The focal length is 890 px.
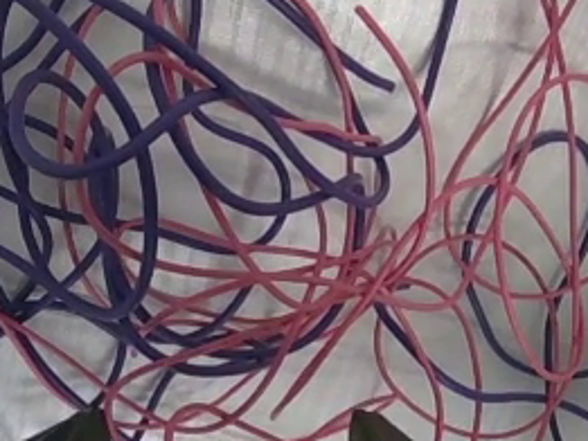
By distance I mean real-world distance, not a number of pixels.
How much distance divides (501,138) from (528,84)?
0.038 feet

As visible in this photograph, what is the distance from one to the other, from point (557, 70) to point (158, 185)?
8.3 centimetres

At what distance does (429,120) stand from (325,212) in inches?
1.07

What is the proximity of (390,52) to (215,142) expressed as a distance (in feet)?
0.120

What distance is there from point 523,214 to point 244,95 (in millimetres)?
73

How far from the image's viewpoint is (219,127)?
167mm

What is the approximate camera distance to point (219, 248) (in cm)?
17.6

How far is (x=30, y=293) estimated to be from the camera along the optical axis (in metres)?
0.170

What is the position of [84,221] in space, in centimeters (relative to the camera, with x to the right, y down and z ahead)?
(-4.0, 0.0, 16.3)

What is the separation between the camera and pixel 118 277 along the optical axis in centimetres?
16.8

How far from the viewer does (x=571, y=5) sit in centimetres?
18.1

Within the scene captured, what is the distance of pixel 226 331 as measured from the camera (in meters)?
0.184

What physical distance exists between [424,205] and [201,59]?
0.061 meters

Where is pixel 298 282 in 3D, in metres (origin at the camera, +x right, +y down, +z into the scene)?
(-0.001, 0.013, 0.185)

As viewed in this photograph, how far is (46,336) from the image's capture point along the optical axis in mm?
174

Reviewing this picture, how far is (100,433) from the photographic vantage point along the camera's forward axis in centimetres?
13.4

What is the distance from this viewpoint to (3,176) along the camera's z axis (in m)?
0.159

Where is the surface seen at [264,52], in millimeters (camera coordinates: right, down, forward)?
(-7, -30, 166)
